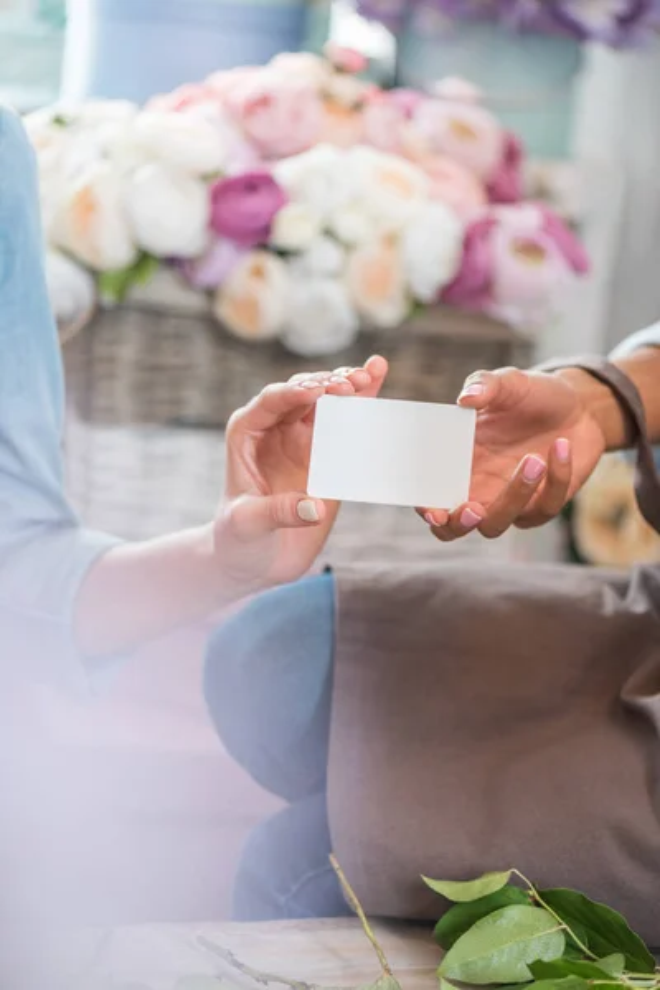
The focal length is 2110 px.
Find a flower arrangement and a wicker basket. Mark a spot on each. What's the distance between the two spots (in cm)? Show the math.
Flower arrangement: at (304, 203), depth ≈ 192.2 cm
Wicker basket: at (193, 396), depth ≈ 203.1 cm
Gap in the image plane ≈ 20.2 cm
Depth gap = 203.1 - 192.2 = 10.9 cm
Total distance = √(gap in the image plane² + depth gap²) = √(20.2² + 10.9²) = 23.0 cm
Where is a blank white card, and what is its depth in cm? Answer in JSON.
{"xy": [391, 452], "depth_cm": 107.0}
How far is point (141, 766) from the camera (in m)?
1.710
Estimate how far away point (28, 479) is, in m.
1.266
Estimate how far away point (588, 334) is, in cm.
240.8
